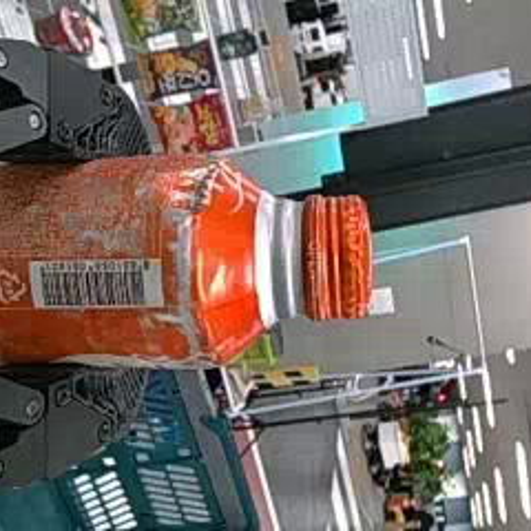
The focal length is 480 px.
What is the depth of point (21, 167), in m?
0.141
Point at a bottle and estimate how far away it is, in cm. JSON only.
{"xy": [107, 255], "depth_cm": 12.6}
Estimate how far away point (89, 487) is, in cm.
60.1
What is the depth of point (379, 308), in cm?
228.3
